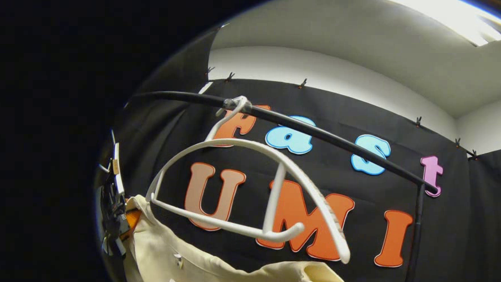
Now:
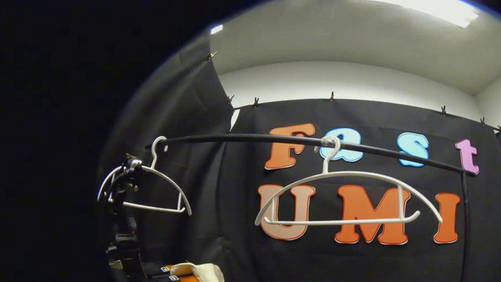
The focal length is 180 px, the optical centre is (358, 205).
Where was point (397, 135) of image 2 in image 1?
[358, 135]
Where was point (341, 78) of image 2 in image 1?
[324, 71]
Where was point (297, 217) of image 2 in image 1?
[219, 205]
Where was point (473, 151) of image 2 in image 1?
[439, 170]
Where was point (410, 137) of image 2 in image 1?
[371, 141]
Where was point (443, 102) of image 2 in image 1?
[421, 114]
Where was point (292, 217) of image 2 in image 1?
[214, 205]
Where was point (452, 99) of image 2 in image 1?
[432, 115]
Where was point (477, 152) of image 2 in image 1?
[442, 172]
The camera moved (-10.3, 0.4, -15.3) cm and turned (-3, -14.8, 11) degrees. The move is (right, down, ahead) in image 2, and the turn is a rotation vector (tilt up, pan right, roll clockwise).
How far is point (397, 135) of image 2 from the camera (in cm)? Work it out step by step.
Match in image 1: (358, 135)
Lens distortion: too large to triangulate
Depth ~ 99.1 cm
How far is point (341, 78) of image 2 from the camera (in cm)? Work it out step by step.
Match in image 1: (324, 71)
Lens distortion: too large to triangulate
Depth ~ 144.7 cm
